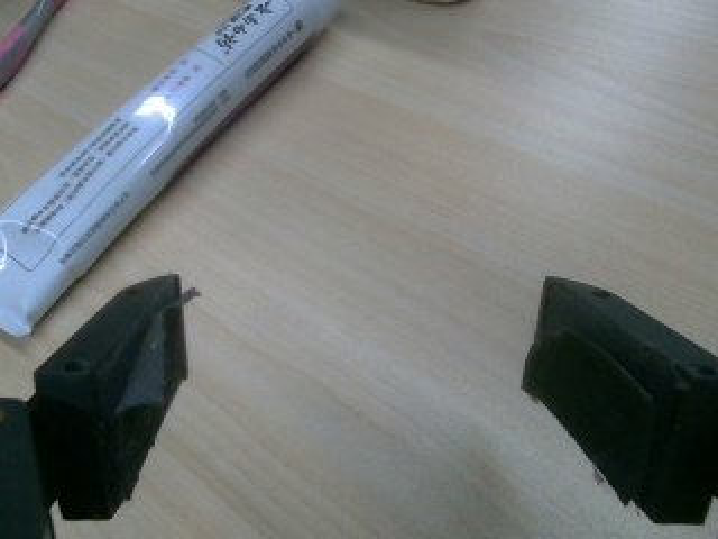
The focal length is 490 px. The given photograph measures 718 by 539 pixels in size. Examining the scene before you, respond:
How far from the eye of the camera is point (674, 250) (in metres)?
0.16

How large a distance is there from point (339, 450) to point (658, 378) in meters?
0.08

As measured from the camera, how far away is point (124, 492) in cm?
6.6

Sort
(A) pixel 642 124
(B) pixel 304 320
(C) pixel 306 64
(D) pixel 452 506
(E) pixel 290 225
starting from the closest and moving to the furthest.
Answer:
(D) pixel 452 506 < (B) pixel 304 320 < (E) pixel 290 225 < (A) pixel 642 124 < (C) pixel 306 64

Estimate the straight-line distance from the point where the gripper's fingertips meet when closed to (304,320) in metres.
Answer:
0.04

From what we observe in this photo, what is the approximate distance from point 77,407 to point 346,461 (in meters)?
0.08

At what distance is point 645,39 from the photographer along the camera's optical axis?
0.23 meters

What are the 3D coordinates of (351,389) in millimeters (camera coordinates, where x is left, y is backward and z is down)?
(3, -139, 34)

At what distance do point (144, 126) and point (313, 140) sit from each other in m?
0.06

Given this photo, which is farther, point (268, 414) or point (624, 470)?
point (268, 414)

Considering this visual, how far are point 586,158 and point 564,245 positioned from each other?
1.68 inches

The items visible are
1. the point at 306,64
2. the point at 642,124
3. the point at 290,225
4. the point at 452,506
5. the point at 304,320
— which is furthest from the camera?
the point at 306,64

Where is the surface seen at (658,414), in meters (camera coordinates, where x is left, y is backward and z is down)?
(-0.040, -0.070, 0.020)

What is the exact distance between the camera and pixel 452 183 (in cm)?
18.2

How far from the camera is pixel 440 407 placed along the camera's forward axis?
137 millimetres

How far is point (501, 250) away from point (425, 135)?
59mm

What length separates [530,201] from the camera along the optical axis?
176 mm

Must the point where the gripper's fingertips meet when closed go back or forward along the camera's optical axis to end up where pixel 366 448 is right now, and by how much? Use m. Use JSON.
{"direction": "forward", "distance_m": 0.018}

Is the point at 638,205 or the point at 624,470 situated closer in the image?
the point at 624,470

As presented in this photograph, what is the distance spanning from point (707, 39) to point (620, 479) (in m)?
0.22

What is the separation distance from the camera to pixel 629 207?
174 millimetres

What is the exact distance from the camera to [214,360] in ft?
0.47

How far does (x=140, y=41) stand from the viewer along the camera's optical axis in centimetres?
24.0

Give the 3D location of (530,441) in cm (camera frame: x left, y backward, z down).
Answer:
(-4.4, -13.2, 4.5)

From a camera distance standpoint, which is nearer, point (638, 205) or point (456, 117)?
point (638, 205)

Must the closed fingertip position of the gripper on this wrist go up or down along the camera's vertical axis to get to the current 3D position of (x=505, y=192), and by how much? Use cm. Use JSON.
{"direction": "up", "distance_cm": 3.4}

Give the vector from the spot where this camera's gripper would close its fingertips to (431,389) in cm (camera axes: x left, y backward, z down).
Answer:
(-2.2, -2.7, 2.7)
